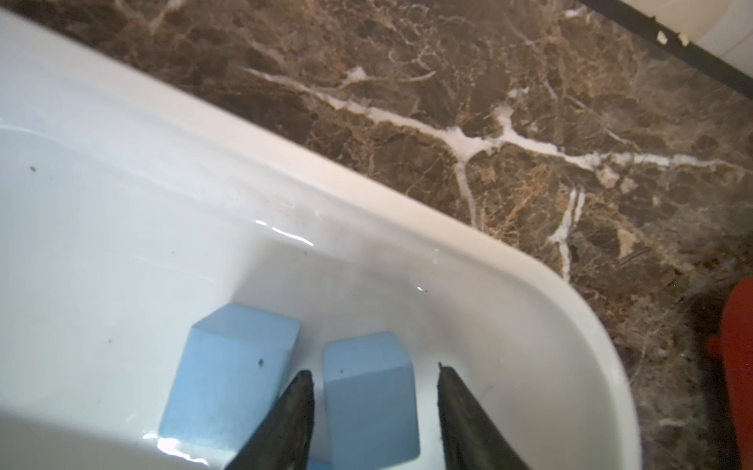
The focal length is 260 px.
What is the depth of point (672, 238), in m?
0.147
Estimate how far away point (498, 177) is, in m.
0.130
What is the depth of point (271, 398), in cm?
7.9
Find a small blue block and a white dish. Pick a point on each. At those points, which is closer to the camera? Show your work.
Small blue block: at (231, 373), depth ≈ 7.8 cm
White dish: at (168, 212), depth ≈ 10.1 cm
Comparison: 7.8 < 10.1
Closer to the camera: small blue block
